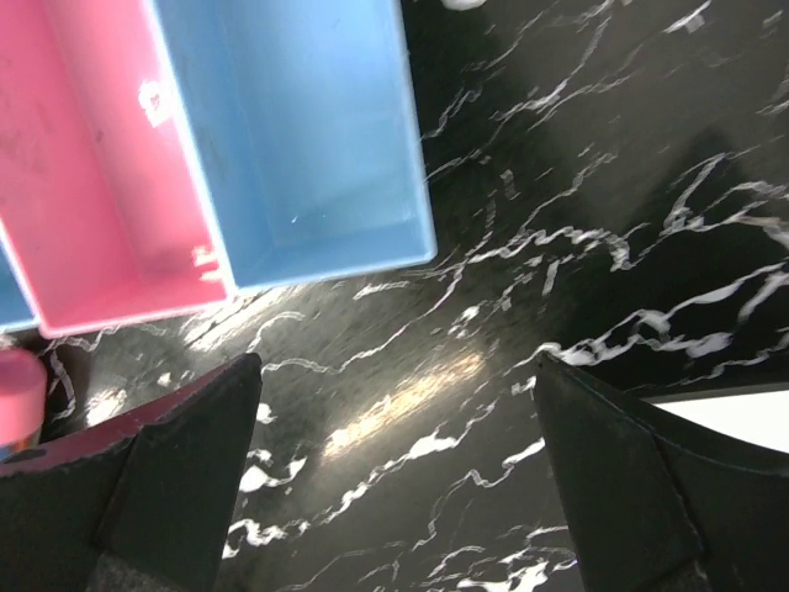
Query: What is the Euclidean distance from the gripper fingertips to the pink highlighter?
a) 14 centimetres b) 9 centimetres c) 22 centimetres d) 6 centimetres
Result: c)
